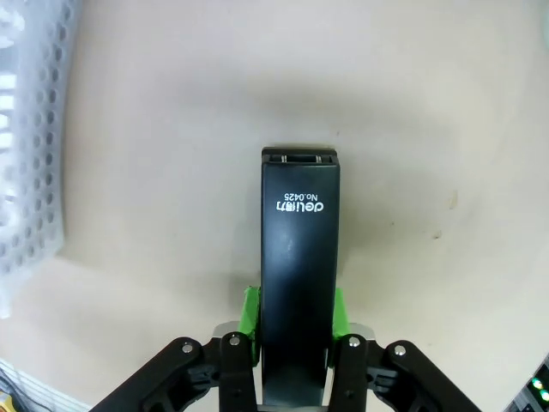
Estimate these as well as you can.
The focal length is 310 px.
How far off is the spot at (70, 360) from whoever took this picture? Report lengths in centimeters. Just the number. 21.6
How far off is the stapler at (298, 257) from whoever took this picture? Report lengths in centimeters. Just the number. 11.0
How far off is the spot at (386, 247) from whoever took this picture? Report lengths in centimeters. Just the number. 16.7
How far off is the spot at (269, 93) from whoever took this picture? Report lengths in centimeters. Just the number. 14.2
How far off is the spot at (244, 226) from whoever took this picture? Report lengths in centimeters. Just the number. 16.5
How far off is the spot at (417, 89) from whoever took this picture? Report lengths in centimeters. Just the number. 13.8
